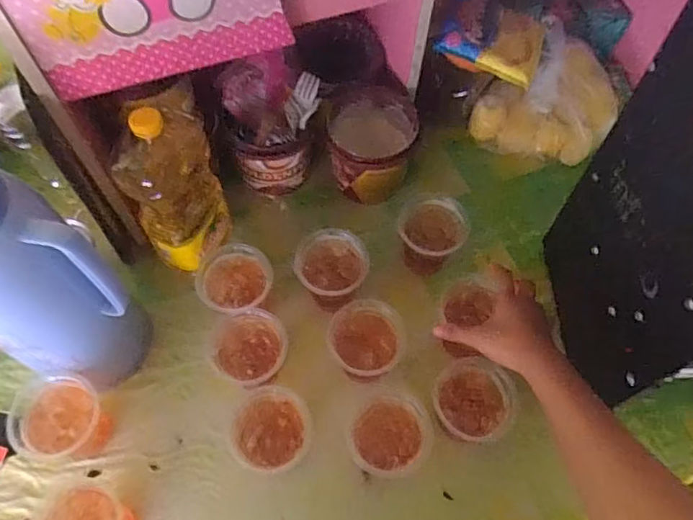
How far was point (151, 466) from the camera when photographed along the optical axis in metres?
0.653

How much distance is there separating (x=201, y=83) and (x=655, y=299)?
0.585 metres

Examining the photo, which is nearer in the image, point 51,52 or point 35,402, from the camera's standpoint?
point 51,52

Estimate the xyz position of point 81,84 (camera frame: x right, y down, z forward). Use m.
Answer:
(-0.258, -0.171, 0.532)

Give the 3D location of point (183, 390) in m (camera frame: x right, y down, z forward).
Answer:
(-0.204, 0.164, 0.684)

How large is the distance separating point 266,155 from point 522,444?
49.1 cm

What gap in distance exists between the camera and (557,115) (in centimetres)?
84.4

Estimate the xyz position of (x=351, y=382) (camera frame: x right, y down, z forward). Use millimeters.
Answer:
(6, 149, 666)

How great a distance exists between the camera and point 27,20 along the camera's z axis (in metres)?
0.461

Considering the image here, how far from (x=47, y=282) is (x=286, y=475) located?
340 mm

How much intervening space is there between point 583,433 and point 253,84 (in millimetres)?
572

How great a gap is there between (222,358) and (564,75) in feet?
2.154

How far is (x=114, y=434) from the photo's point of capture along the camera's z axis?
0.662 metres

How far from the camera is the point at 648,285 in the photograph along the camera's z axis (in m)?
0.524

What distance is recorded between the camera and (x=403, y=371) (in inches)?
26.33

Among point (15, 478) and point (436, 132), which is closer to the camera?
point (15, 478)

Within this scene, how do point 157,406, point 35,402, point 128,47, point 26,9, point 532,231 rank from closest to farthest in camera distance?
point 26,9
point 128,47
point 35,402
point 157,406
point 532,231

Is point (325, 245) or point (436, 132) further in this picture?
point (436, 132)

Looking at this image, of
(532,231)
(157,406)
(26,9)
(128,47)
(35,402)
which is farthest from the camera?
(532,231)

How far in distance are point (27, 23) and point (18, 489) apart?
512 millimetres

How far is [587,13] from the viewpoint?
900 mm

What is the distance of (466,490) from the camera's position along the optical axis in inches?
25.02

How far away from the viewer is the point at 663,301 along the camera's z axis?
50.7 cm
